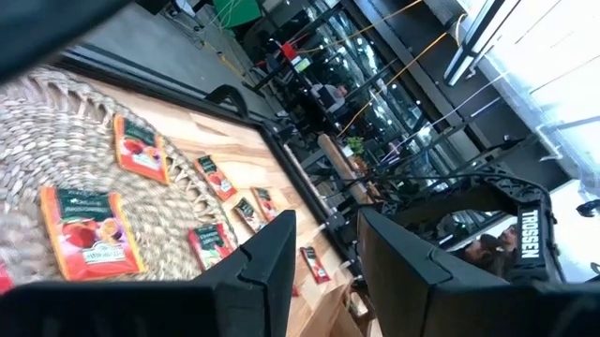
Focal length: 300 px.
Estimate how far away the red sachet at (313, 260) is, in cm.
56.8
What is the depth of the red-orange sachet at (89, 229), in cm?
23.7
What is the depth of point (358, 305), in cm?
51.8
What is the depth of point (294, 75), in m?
3.807
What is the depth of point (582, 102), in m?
2.946
